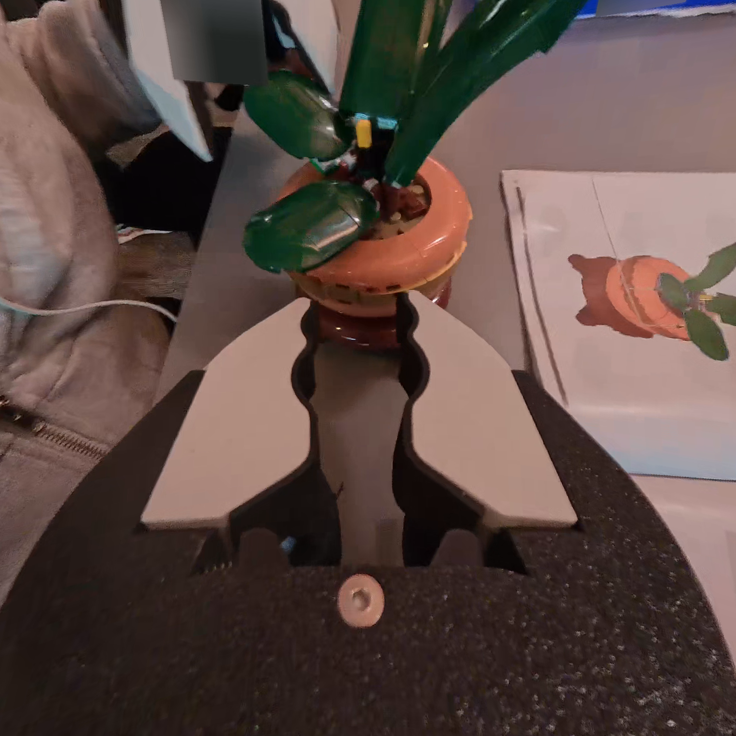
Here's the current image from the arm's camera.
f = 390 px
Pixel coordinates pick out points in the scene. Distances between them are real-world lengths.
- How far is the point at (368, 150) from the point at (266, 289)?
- 11.0 cm
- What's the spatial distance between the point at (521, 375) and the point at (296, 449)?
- 5.4 cm
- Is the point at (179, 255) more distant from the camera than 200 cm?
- no
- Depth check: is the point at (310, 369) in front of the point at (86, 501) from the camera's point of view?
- no
